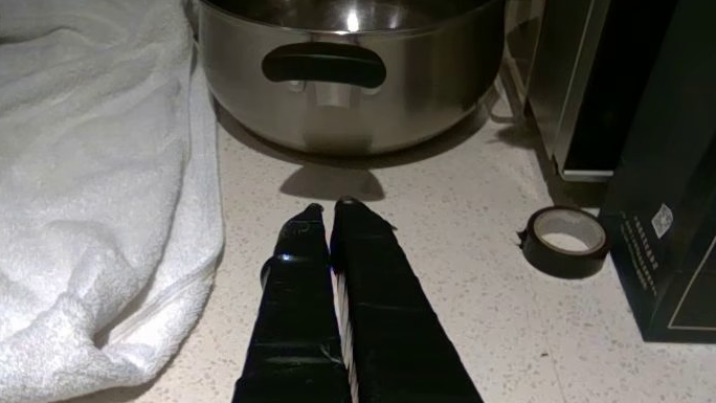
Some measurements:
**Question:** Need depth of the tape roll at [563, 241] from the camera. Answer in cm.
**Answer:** 47 cm

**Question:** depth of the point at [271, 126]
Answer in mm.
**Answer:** 510 mm

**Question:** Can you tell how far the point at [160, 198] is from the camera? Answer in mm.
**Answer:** 473 mm

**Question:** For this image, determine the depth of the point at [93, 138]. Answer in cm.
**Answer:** 53 cm

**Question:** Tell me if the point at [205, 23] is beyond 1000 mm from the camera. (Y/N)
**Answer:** N

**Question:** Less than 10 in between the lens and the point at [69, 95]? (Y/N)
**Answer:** N

